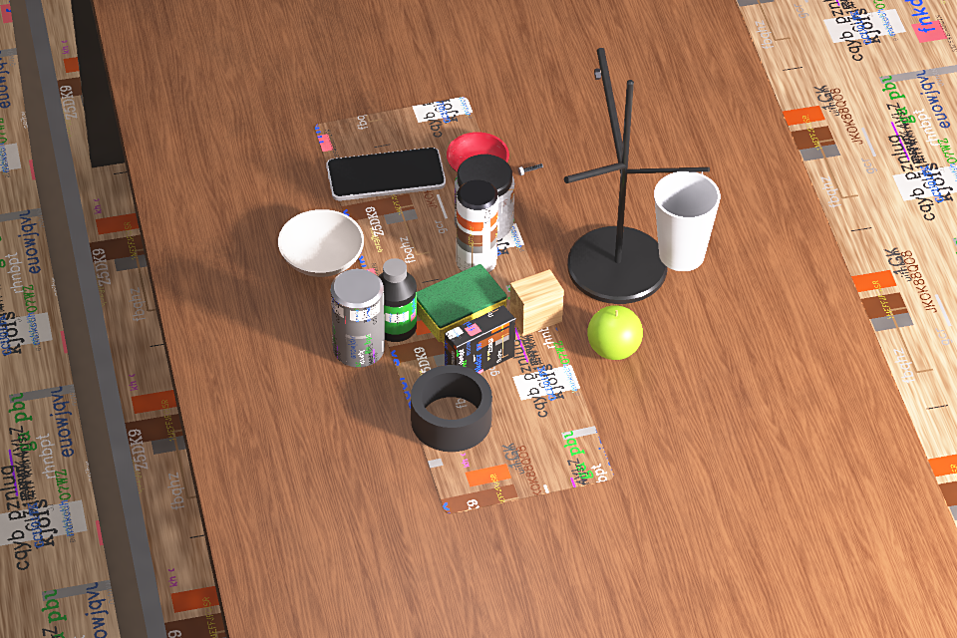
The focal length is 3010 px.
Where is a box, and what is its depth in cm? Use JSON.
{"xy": [481, 341], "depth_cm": 377.7}
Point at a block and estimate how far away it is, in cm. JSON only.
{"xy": [536, 302], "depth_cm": 382.9}
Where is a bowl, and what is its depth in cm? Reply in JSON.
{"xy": [321, 242], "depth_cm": 396.5}
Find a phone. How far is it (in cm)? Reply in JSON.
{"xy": [386, 173], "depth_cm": 404.1}
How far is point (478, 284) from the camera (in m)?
3.88
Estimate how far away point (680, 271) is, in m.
3.94
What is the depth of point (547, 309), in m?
3.85
